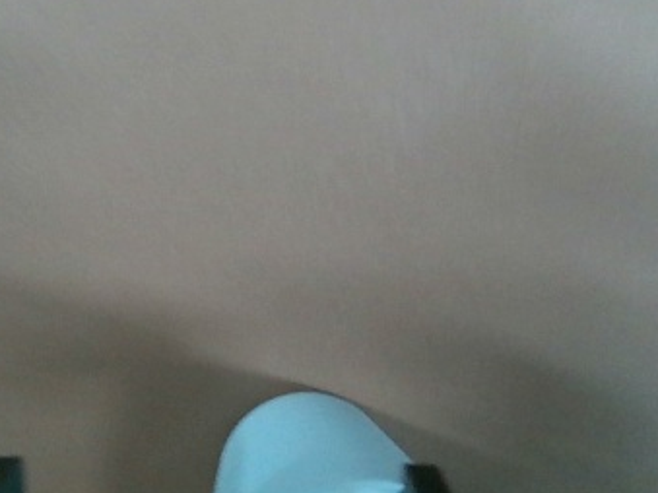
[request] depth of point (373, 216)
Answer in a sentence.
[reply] From the viewpoint of this photo, point (373, 216) is 24.6 centimeters away.
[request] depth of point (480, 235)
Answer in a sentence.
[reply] From the viewpoint of this photo, point (480, 235) is 25.4 centimeters away.
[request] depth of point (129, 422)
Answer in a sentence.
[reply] From the viewpoint of this photo, point (129, 422) is 24.6 centimeters away.
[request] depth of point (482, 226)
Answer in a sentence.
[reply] From the viewpoint of this photo, point (482, 226) is 25.3 centimeters away.
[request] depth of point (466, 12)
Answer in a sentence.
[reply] From the viewpoint of this photo, point (466, 12) is 23.9 centimeters away.
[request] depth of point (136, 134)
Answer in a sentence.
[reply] From the viewpoint of this photo, point (136, 134) is 22.8 centimeters away.
